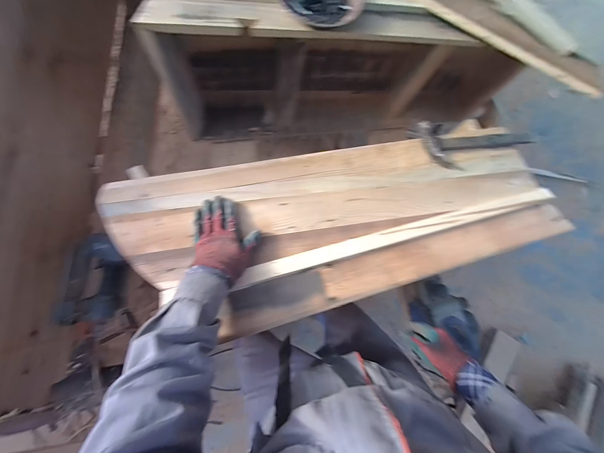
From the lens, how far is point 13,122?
599 millimetres

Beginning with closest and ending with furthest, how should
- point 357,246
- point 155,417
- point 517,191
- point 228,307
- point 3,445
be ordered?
point 155,417, point 228,307, point 357,246, point 517,191, point 3,445

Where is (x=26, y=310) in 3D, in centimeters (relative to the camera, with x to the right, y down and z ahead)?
(-71.6, 21.9, 66.0)

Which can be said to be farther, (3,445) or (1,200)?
(3,445)

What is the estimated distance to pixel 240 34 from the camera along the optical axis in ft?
1.639

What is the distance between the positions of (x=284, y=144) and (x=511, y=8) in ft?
3.258

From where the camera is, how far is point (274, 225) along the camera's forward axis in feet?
1.786

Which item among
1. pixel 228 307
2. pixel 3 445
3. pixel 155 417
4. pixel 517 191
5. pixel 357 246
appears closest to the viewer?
pixel 155 417

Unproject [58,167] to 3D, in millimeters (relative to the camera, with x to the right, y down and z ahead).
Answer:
(-674, -163, 703)

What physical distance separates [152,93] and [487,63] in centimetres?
107.9

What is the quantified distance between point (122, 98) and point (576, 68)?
1213mm

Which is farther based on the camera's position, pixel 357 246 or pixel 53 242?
pixel 53 242

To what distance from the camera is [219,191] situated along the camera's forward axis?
0.546 m

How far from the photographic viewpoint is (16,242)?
2.036ft

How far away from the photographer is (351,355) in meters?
0.499

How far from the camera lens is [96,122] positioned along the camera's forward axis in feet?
2.650

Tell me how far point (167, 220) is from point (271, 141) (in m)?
0.975

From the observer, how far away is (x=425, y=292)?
83.4cm

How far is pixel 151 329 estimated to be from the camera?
34.4 cm

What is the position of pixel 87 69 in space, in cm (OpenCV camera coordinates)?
(-63.7, -46.5, 75.3)

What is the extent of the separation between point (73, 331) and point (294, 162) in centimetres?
85.9

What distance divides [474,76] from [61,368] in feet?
5.193

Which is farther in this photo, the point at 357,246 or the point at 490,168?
the point at 490,168
